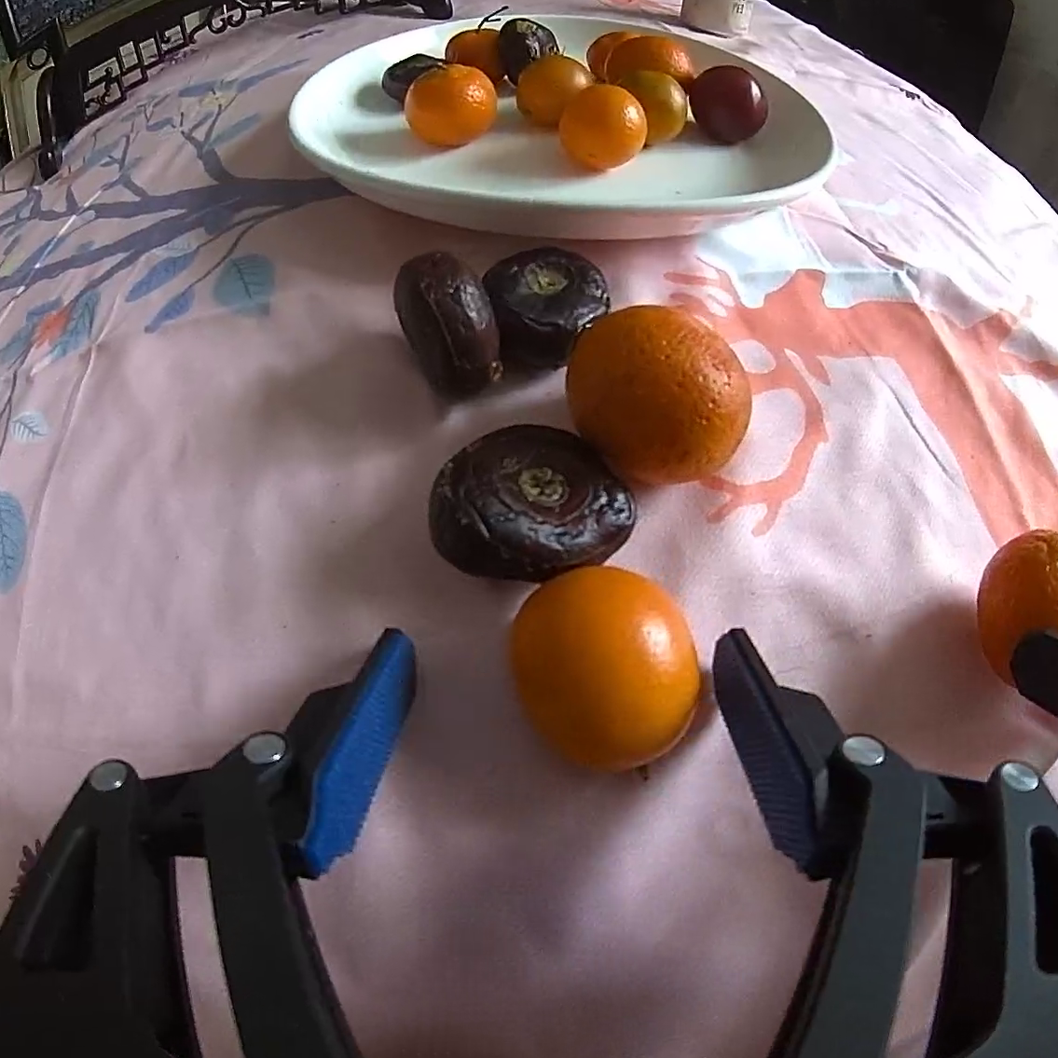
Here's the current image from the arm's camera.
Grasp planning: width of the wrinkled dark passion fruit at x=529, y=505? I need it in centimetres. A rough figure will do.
4

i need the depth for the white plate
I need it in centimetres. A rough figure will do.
15

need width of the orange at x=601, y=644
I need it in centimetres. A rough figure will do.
3

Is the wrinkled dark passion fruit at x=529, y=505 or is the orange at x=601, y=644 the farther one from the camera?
wrinkled dark passion fruit

